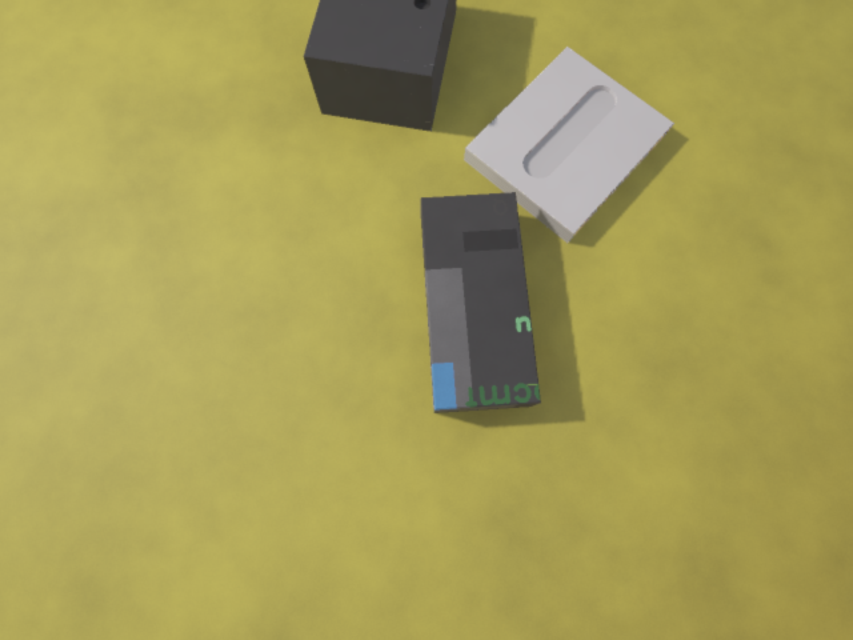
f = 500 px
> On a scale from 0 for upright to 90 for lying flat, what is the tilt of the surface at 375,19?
90°
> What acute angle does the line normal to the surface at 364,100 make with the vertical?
90°
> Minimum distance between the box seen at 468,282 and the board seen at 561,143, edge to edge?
1 centimeter
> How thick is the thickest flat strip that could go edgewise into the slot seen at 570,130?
2 centimeters
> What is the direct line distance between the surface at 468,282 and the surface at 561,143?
13 centimeters
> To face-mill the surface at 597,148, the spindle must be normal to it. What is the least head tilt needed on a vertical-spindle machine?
0°
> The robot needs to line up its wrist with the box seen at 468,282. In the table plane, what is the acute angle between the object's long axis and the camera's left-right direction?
86°
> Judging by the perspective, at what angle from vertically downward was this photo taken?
14°
